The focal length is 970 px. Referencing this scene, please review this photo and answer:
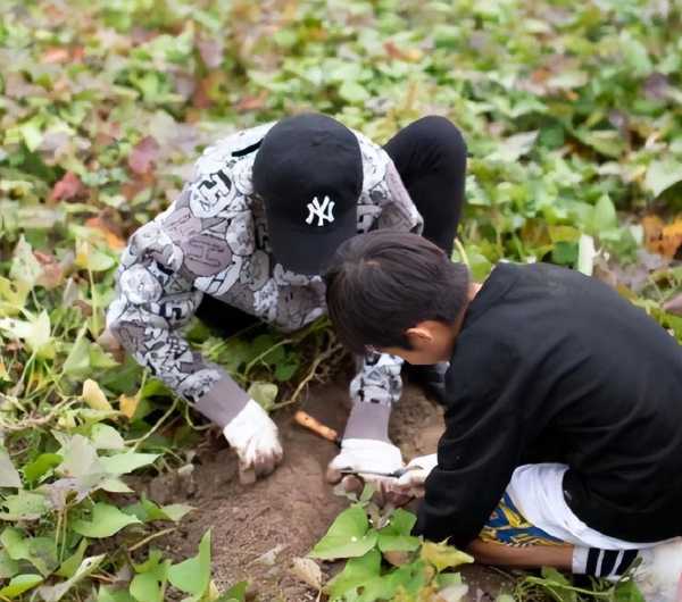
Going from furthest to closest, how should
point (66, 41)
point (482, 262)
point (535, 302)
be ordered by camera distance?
point (66, 41)
point (482, 262)
point (535, 302)

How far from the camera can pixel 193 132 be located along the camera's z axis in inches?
99.6

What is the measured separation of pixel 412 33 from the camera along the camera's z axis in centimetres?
300

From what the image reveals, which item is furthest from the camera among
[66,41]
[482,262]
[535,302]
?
[66,41]

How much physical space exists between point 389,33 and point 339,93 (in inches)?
21.7

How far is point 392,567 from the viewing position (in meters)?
1.50

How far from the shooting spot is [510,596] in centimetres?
148

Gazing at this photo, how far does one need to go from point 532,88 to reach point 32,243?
4.60ft

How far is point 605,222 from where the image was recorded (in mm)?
2184

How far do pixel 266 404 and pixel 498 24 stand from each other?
1.74 m

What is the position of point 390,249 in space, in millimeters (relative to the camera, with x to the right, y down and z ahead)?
(66, -69, 1291)

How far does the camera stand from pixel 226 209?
1.60 meters

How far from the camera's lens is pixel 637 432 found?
4.29 feet

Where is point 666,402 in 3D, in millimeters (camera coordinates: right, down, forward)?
(438, 137, 1299)

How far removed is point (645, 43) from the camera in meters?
2.81

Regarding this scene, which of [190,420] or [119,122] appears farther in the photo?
[119,122]

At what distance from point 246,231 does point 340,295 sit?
14.7 inches

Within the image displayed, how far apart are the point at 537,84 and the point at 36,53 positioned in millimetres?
1473

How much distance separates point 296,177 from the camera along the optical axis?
4.71ft

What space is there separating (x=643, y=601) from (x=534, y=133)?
1355mm

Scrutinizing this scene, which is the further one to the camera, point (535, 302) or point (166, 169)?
point (166, 169)

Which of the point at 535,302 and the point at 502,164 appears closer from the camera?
the point at 535,302

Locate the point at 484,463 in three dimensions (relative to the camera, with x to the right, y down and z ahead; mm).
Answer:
(197, 223, 1323)
